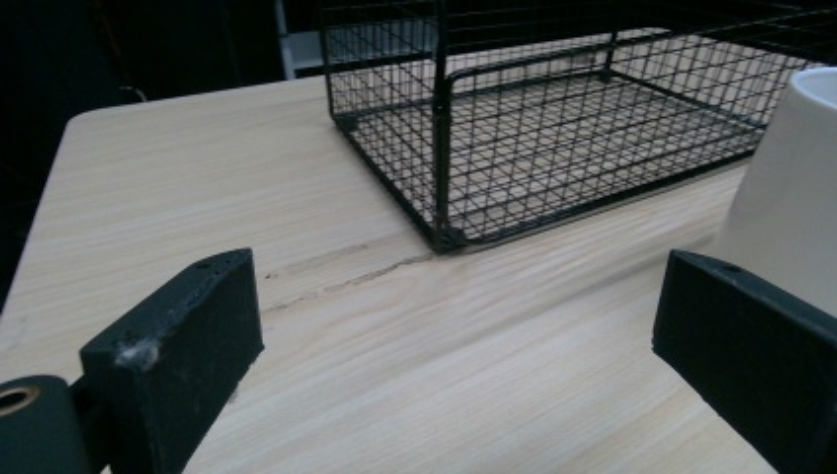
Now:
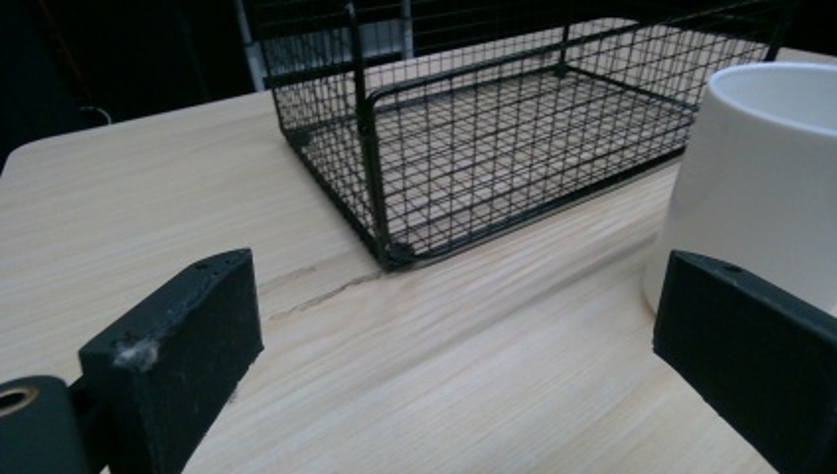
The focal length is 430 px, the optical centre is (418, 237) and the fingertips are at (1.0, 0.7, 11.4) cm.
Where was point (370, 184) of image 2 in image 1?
[435, 166]
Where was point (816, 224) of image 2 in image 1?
out of view
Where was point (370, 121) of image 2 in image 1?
[446, 101]
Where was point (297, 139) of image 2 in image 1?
[347, 123]
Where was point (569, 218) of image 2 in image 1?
[618, 216]
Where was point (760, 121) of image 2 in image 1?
out of view
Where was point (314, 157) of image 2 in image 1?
[365, 141]
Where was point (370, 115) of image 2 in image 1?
[446, 95]
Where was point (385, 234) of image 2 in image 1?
[445, 215]
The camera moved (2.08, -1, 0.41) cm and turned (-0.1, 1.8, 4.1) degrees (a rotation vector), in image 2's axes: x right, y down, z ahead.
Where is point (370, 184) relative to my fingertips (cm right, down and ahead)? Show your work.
Same point in image 1: (435, 166)
Lens distortion: small
With the camera's turn undone = (435, 166) rotated by (0.1, -1.8, -4.1) degrees = (416, 165)
Parallax in x = 416 − 370 = 46 px
Pixels from centre = 416 − 418 = -2 px
Depth = (focal length × move right − pixels from centre × move ahead) / parallax = (430 × 2.08 − (-2) × 0.41) / 46 = (894.4 − (-0.82)) / 46 = 895.22 / 46 = 19.5 cm
Right of the camera = (x − centre x) × depth / focal length = (370 − 418) × 19.5 / 430 = -2.2 cm
Down from the camera = (y − centre y) × depth / focal length = (184 − 237) × 19.5 / 430 = -2.4 cm
Offset = (right, down, depth) − fingertips = (-2.2, -2.4, 19.5) − (1.0, 0.7, 11.4) = (-3.2, -3.1, 8.1) cm
Is that point where the fingertips would close? no
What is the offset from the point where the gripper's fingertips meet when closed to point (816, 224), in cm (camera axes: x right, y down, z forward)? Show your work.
Same point in image 1: out of view, so can't triangulate
Depth ≈ 13.2 cm
Right of the camera = (x − centre x) × depth / focal length = (816 − 418) × 13.2 / 430 = 12.2 cm
Down from the camera = (y − centre y) × depth / focal length = (224 − 237) × 13.2 / 430 = -0.4 cm
Offset = (right, down, depth) − fingertips = (12.2, -0.4, 13.2) − (1.0, 0.7, 11.4) = (11.2, -1.1, 1.8) cm
Is that point where the fingertips would close? no
